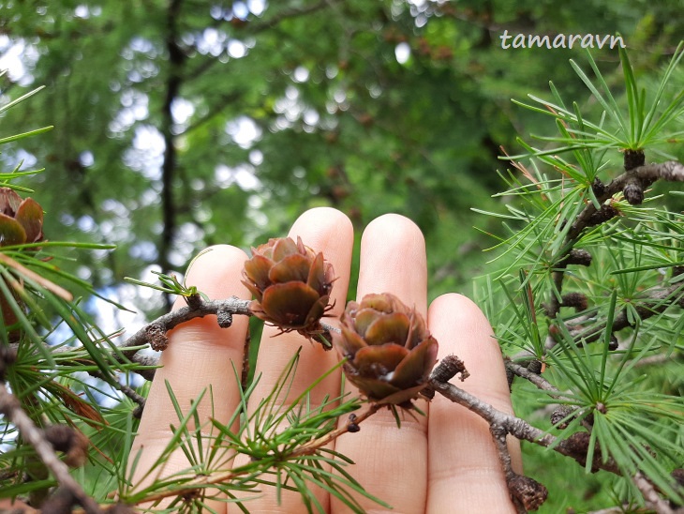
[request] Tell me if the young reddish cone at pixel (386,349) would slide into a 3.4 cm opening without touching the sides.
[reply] yes
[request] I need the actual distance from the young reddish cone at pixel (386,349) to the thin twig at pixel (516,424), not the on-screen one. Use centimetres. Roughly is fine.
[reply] around 4 cm
